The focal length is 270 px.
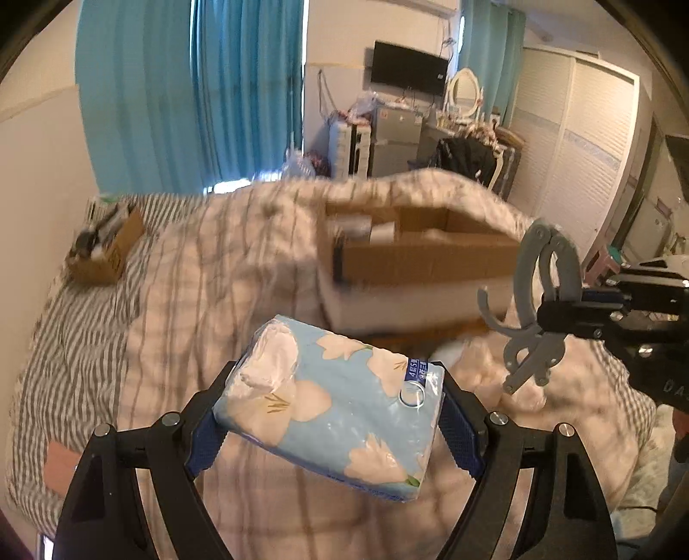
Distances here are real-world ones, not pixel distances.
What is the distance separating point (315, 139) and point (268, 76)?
2.473ft

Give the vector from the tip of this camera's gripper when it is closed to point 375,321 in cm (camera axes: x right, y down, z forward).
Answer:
(3.7, -1.0, 10.4)

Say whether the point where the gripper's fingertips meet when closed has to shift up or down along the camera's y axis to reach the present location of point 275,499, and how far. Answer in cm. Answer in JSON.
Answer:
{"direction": "down", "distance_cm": 12.0}

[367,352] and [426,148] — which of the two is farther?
[426,148]

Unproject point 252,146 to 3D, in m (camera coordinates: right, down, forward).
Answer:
(-0.747, -1.345, 2.066)

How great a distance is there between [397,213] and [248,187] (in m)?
0.31

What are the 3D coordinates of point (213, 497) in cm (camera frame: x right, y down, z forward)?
(-11.5, 19.3, 17.6)

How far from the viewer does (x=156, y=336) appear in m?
0.34

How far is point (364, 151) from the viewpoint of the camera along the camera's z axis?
6.047 ft

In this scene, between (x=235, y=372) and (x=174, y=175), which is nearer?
(x=235, y=372)

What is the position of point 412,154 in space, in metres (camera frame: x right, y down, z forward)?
(0.662, -1.180, 1.962)

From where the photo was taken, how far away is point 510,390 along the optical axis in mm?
155

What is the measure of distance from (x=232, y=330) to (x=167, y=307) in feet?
0.52

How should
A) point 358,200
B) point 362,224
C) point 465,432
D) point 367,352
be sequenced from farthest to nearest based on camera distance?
point 358,200, point 362,224, point 367,352, point 465,432

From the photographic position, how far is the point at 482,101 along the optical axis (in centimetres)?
183.0

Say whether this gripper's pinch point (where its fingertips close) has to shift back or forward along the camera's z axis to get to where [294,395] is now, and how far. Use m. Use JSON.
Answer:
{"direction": "back", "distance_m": 0.050}

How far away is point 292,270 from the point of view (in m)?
0.37

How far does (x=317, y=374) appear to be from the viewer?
0.09 m

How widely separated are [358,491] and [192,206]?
2.289 feet

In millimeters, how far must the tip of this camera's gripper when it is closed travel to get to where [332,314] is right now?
115

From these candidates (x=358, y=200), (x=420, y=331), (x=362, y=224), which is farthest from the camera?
(x=358, y=200)

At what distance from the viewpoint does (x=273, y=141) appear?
81.82 inches

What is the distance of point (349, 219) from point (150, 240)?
0.50m

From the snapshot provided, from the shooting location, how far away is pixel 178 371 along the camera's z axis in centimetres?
30.6

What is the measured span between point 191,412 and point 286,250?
0.34m

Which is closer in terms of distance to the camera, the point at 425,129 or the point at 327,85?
the point at 327,85

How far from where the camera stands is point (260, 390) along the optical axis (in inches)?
3.18
